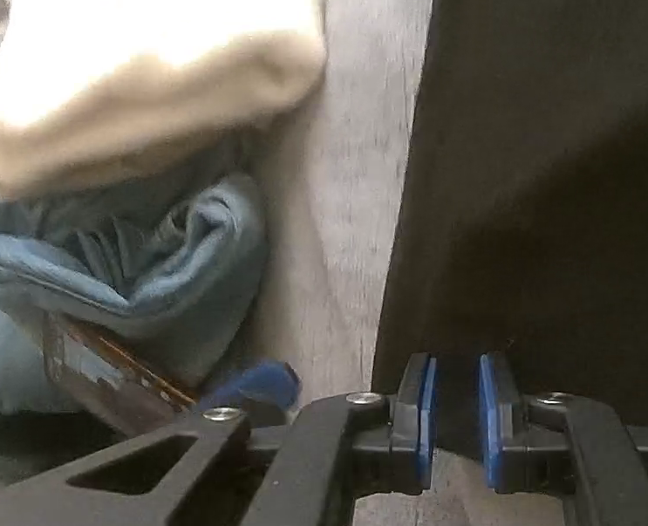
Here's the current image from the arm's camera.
pixel (624, 382) camera distance:
112 millimeters
straight-line distance pixel (603, 17) to pixel (281, 307):
200 millimeters
sensor-to-pixel (603, 17) distance:
114 millimeters
distance from pixel (249, 127) to pixel (624, 382):
286 millimeters
farther item, pixel (409, 472) vs pixel (281, 307):
pixel (281, 307)
estimated depth of pixel (59, 179):
350 millimeters
shallower of pixel (521, 459) and pixel (249, 127):
pixel (521, 459)
